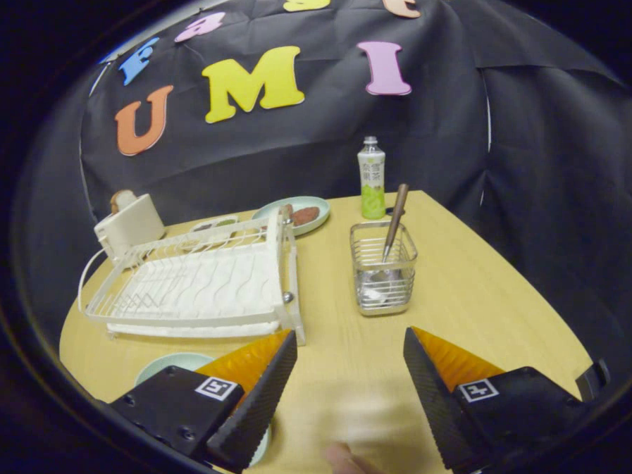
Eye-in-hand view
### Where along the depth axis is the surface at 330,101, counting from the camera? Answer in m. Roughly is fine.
About 0.61 metres.

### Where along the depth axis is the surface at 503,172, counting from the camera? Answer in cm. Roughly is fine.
59 centimetres from the camera.

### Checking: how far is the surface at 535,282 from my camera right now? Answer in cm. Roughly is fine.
Estimated at 48 centimetres.

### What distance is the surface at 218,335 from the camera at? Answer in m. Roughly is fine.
I'd estimate 0.24 metres.

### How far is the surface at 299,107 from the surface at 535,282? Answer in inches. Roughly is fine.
I get 42 inches.

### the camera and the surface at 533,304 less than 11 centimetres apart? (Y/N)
N

